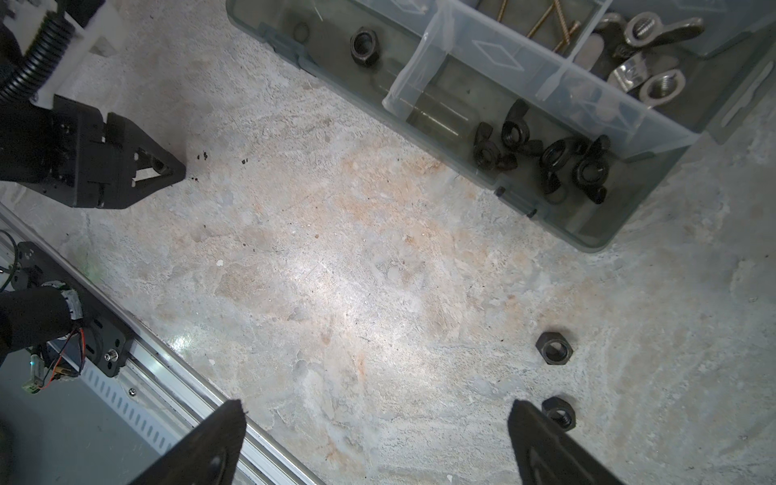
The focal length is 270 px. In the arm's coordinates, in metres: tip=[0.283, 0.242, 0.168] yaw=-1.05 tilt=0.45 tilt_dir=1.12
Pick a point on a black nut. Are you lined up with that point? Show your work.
Black nut: pixel (556, 351)
Spot straight below the gripper: (417, 303)
Error right in the image ≈ 0.109 m
Error up in the image ≈ -0.028 m
Image right, in the arm's axes = (cos(yaw), sin(yaw)) = (cos(-1.05), sin(-1.05)) = (0.498, -0.867)
Image up, in the arm's axes = (-sin(yaw), cos(yaw)) = (0.867, 0.498)
Move = error right · image right + error up · image up = 0.109 · (0.498, -0.867) + (-0.028) · (0.867, 0.498) = (0.030, -0.108) m
New position = tip + move = (0.283, 0.242) + (0.030, -0.108) = (0.313, 0.134) m
Distance to move = √(0.030² + (-0.108)²) = 0.112 m
Lined up (within 0.02 m)? 0.112 ≥ 0.02, so no
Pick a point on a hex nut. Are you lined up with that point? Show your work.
Hex nut: pixel (365, 46)
Spot straight below the gripper: (417, 303)
Error right in the image ≈ -0.043 m
Error up in the image ≈ 0.199 m
Image right, in the arm's axes = (cos(yaw), sin(yaw)) = (cos(-1.05), sin(-1.05)) = (0.498, -0.867)
Image up, in the arm's axes = (-sin(yaw), cos(yaw)) = (0.867, 0.498)
Move = error right · image right + error up · image up = -0.043 · (0.498, -0.867) + 0.199 · (0.867, 0.498) = (0.151, 0.136) m
New position = tip + move = (0.283, 0.242) + (0.151, 0.136) = (0.434, 0.378) m
Distance to move = √(0.151² + 0.136²) = 0.203 m
Lined up (within 0.02 m)? 0.203 ≥ 0.02, so no
